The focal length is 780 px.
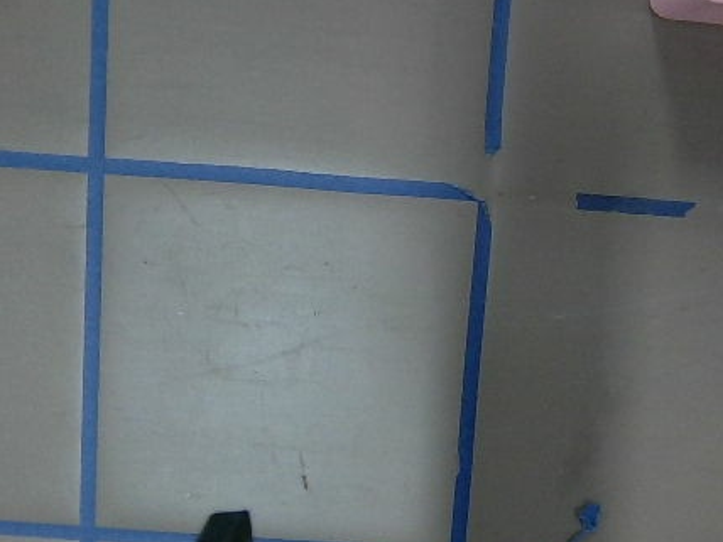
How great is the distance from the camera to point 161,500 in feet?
1.729

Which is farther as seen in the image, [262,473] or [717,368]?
[262,473]

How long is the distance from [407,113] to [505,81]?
0.205ft

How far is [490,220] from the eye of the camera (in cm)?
48.0

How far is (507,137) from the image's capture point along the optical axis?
0.471 m

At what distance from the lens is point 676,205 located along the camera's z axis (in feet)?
1.539

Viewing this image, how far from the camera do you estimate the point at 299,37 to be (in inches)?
18.51

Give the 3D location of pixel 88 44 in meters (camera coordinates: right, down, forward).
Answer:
(-0.162, -0.136, 0.481)

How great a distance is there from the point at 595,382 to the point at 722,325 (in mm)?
88

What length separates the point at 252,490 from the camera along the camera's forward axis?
1.711ft

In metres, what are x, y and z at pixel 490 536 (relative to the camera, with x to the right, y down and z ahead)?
(0.085, 0.174, 0.515)

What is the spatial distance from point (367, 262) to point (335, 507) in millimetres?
163

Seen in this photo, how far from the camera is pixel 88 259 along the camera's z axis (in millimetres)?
503

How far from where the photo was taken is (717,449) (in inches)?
19.44

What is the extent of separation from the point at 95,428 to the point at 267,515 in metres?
0.123

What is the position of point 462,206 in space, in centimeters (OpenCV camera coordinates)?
(6.2, -4.0, 48.0)

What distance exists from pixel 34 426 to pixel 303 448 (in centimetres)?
17.1

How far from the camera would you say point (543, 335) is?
19.28 inches

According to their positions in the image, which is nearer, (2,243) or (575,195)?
(575,195)

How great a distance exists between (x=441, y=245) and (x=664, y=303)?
5.73 inches
